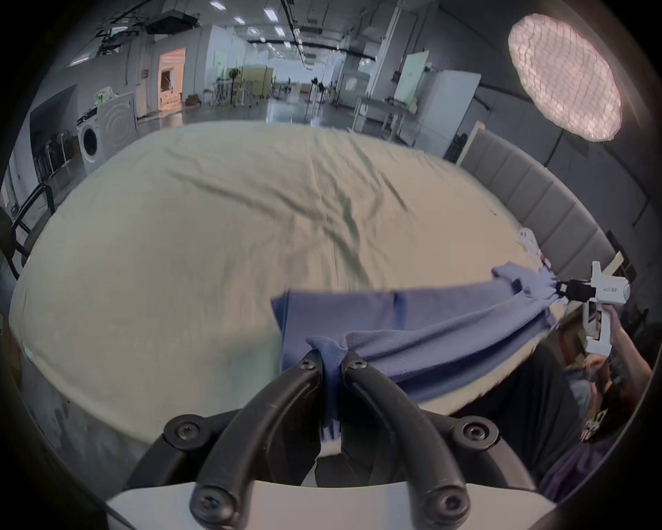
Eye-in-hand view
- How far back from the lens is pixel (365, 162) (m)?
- 0.552 m
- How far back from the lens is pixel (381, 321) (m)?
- 0.191 m
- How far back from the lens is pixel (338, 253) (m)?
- 0.270 m
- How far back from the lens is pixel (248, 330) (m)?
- 0.177 m
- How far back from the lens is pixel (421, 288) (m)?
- 0.258 m
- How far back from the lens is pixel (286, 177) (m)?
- 0.381 m
